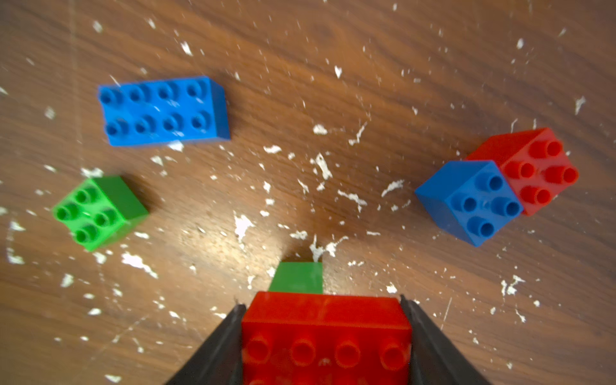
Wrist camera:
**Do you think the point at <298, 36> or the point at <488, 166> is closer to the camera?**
the point at <488, 166>

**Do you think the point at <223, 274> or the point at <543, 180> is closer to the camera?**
the point at <543, 180>

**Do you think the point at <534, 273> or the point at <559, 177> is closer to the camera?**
the point at <559, 177>

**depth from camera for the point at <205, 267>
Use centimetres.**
15.5 centimetres

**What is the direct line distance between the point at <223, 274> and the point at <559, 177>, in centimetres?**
20.6 centimetres

